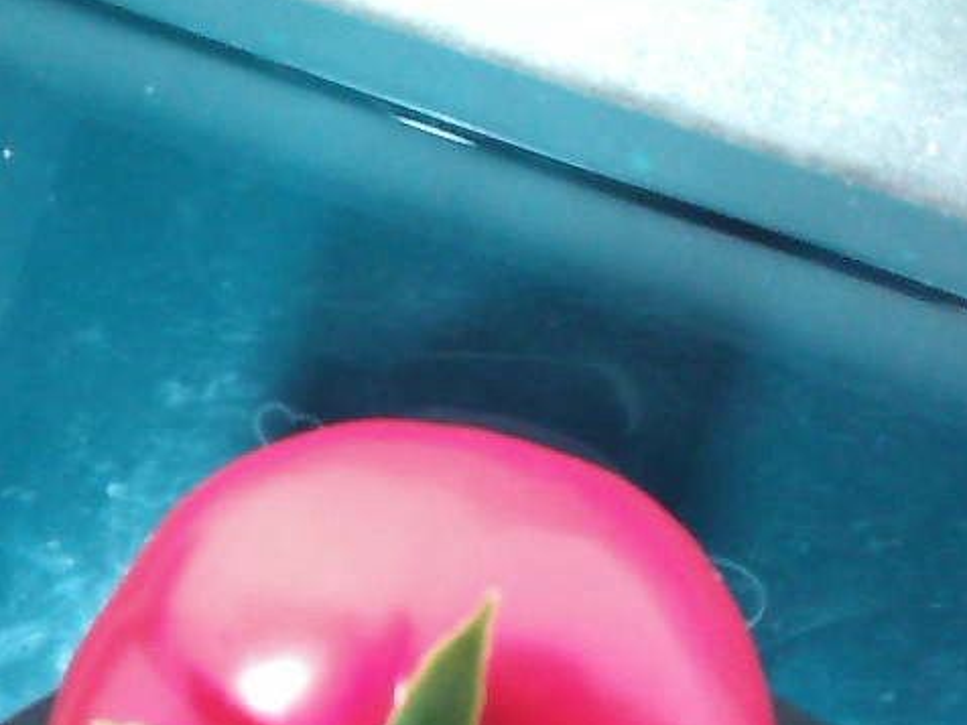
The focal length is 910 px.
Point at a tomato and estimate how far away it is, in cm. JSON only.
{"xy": [269, 628], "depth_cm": 8.8}
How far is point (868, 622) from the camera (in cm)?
13.3
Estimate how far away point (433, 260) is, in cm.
13.8
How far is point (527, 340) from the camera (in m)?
0.137
